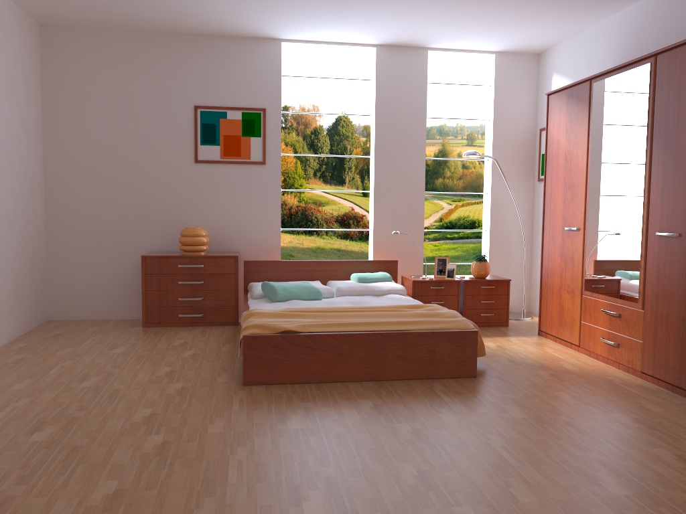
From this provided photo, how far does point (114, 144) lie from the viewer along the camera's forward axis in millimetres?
5319

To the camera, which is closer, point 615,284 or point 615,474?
point 615,474

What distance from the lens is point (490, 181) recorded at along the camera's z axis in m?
5.93

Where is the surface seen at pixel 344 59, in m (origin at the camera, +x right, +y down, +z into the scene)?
(0.02, -2.55, 7.66)

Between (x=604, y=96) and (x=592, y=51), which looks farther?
(x=592, y=51)

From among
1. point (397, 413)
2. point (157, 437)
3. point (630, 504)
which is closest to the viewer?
point (630, 504)

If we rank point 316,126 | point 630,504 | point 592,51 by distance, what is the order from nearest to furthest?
point 630,504
point 592,51
point 316,126

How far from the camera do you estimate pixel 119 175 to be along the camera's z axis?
17.5 ft

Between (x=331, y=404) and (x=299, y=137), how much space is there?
5.09 meters

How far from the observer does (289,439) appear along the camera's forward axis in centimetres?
265

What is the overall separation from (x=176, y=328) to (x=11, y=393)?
187 cm

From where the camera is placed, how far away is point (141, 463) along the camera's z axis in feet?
7.81

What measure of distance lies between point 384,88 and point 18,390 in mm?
4000

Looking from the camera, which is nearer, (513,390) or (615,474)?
(615,474)

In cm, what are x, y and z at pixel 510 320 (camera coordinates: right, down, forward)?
(158, 60, 561)

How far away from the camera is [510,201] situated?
5.97m

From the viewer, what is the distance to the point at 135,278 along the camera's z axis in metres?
5.44

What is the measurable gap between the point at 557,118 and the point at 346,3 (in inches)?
73.6

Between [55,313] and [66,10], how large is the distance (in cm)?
258

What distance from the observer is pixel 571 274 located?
4476 mm

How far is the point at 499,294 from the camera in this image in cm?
528

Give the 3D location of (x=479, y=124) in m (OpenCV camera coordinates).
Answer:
(1.76, -1.71, 7.67)

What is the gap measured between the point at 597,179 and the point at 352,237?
13.4 ft
